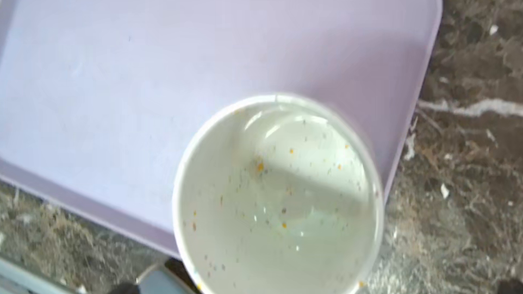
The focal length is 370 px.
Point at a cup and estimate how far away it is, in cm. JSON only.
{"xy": [277, 182], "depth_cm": 24.0}
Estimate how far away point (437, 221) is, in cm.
23.3
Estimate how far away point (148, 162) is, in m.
0.259
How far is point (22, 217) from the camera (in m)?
0.277
